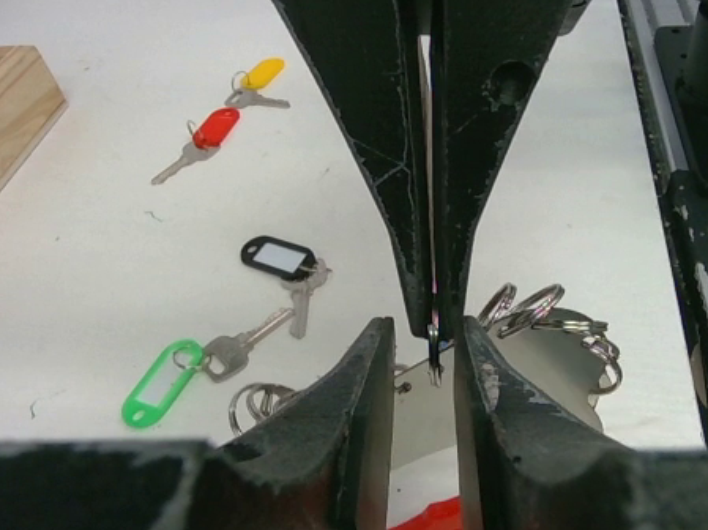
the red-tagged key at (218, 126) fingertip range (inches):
13.6
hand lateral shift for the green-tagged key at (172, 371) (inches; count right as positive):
-4.8
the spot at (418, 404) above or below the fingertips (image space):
below
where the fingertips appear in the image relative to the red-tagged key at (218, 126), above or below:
below
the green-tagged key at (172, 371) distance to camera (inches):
11.7
